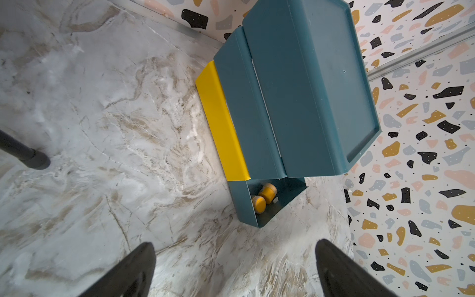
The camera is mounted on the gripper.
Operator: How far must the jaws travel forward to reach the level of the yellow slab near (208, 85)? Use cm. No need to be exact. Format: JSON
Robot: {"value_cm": 26}
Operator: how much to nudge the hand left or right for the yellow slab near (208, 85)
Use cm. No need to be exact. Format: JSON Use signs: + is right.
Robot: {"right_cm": -5}
